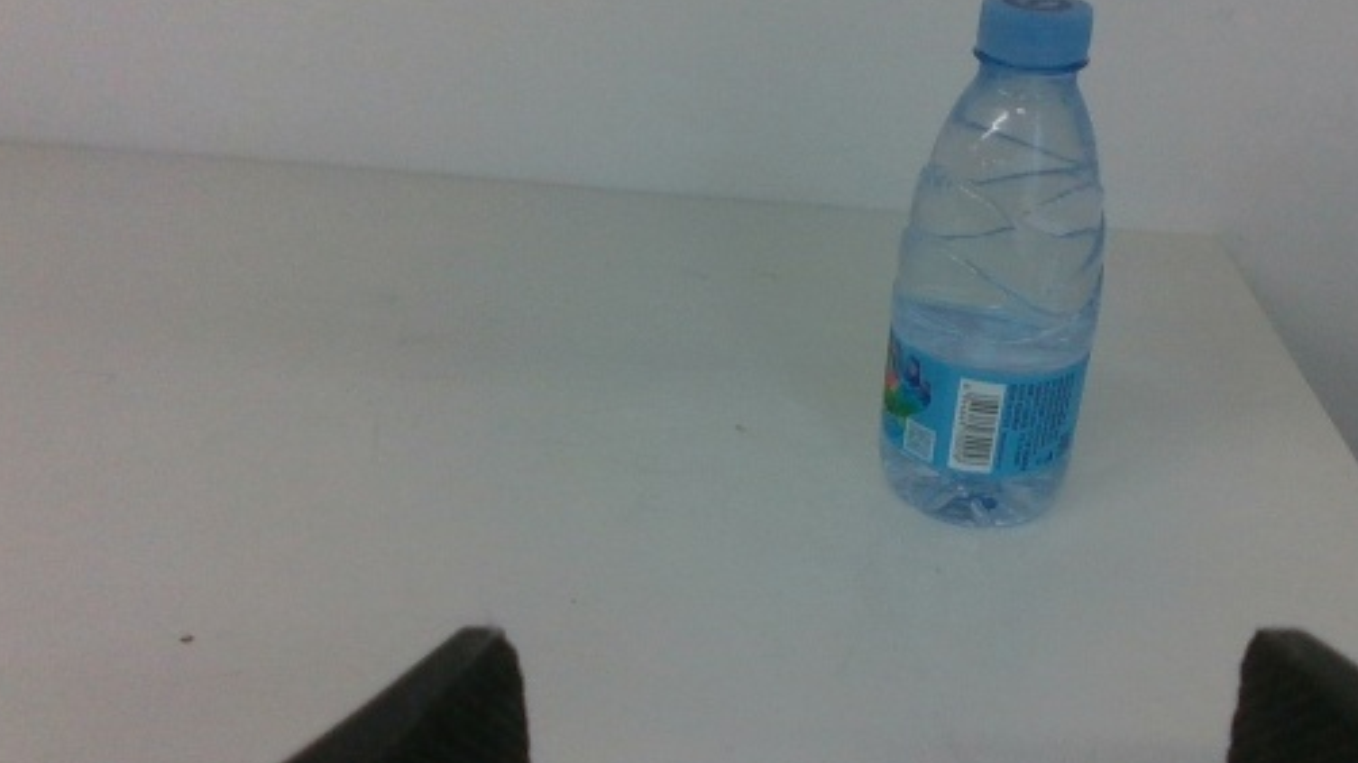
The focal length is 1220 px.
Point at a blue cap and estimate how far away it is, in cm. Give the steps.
Position in the image: (1034, 25)
Edge pixels: (980, 25), (1088, 36)
Span in pixels = sqrt((1088 - 980)^2 + (36 - 25)^2) = 109 px
Actual span ≈ 3.1 cm
Distance = focal length * actual span / span in pixels = 1220 * 3.1 / 109 = 34.7 cm
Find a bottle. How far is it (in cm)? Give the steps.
Position in the image: (999, 274)
Edge pixels: (903, 244), (1098, 271)
Span in pixels = sqrt((1098 - 903)^2 + (271 - 244)^2) = 197 px
Actual span ≈ 6.1 cm
Distance = focal length * actual span / span in pixels = 1220 * 6.1 / 197 = 37.8 cm
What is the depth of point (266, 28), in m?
0.602
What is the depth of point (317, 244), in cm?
55.0
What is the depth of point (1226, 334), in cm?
55.6
